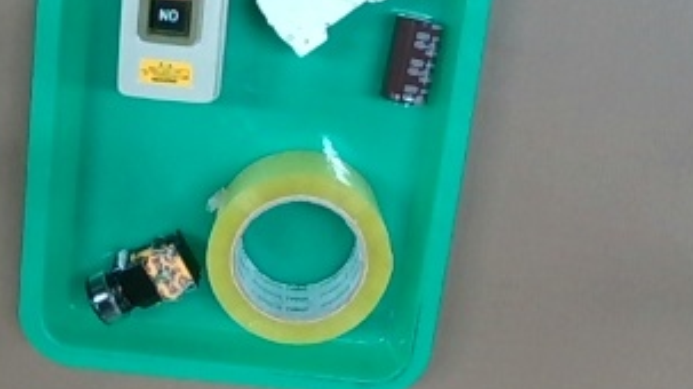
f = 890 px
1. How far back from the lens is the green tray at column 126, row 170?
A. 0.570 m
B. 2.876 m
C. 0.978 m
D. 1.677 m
A
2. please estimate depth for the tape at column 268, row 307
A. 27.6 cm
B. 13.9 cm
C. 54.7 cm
C
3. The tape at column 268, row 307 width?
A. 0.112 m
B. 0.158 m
A
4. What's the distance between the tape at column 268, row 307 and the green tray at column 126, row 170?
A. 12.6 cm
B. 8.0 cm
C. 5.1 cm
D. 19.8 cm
A
